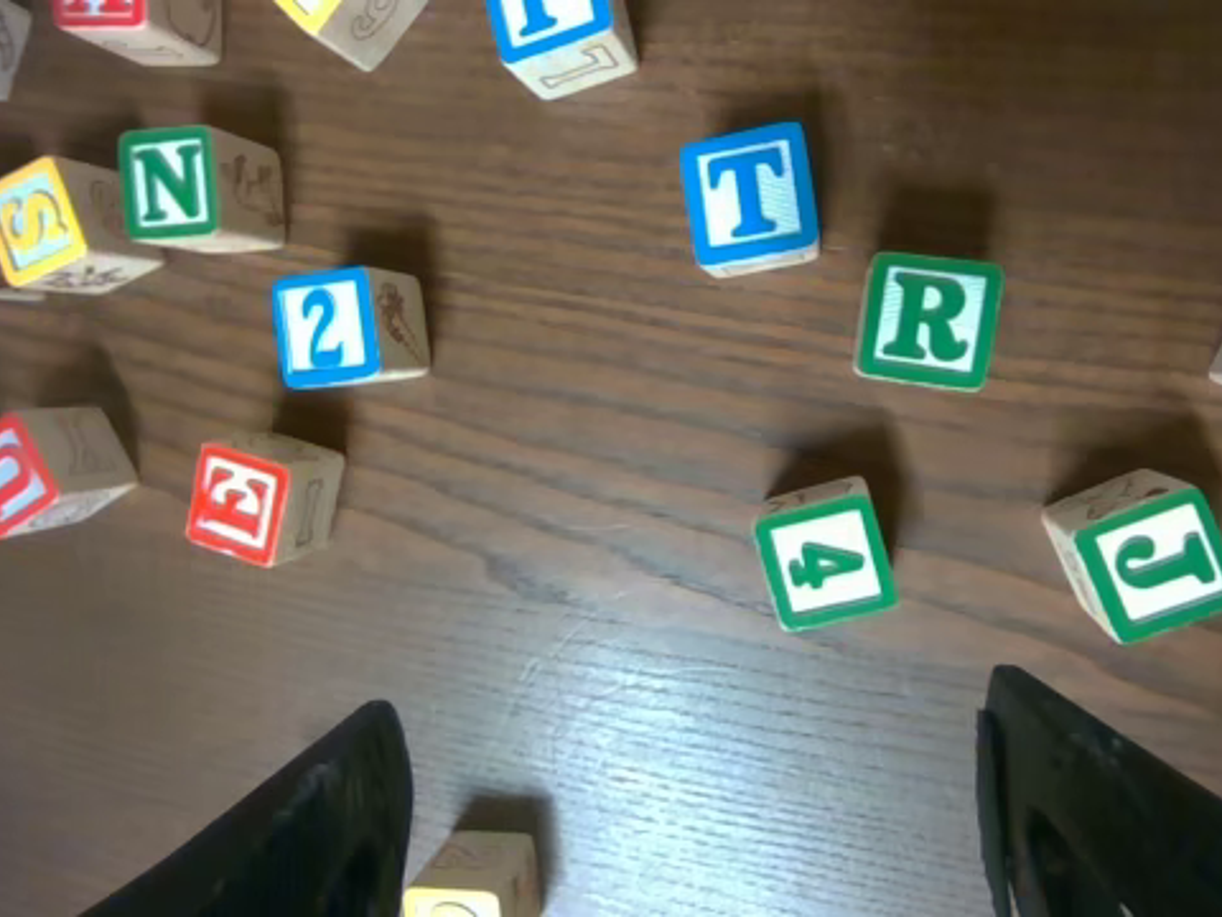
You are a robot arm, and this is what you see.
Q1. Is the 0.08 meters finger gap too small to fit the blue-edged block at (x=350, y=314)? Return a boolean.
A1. false

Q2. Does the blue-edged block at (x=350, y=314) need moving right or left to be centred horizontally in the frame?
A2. right

